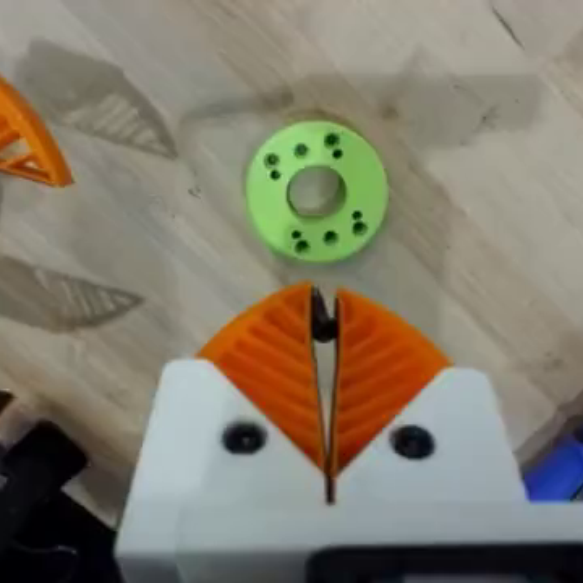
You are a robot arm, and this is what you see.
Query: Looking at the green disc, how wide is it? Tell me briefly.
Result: I'd put it at 0.088 m.
